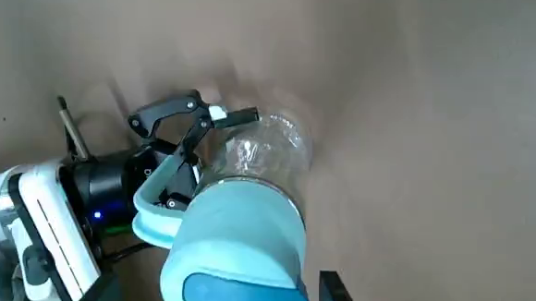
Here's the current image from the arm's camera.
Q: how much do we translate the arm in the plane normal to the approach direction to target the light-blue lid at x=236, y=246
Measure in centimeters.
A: It needs 0.7 cm right and 2.0 cm up.
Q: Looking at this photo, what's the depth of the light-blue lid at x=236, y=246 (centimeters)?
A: Roughly 13.9 cm.
